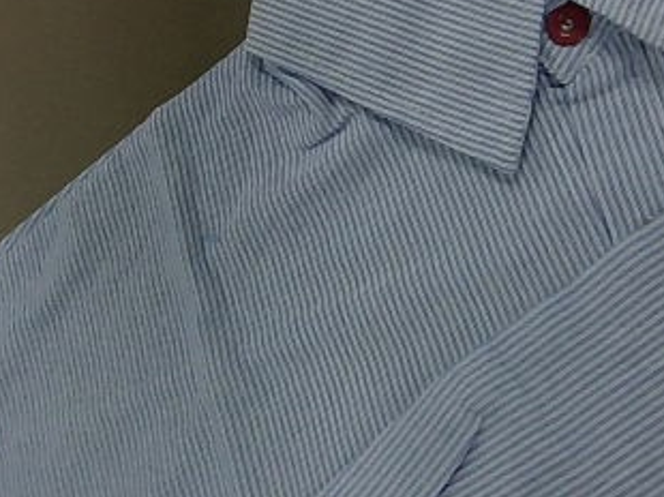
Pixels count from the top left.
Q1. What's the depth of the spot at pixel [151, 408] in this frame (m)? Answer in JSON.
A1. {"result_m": 0.342}

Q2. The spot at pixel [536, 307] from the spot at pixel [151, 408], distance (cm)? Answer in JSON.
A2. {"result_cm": 13.6}

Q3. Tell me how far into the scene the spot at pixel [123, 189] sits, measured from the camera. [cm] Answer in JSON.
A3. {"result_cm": 36.1}

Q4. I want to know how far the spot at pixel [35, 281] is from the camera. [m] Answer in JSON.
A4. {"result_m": 0.370}

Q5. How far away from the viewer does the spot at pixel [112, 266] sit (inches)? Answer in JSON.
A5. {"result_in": 14.1}

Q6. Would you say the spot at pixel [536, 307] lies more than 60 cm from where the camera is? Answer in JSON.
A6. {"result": false}

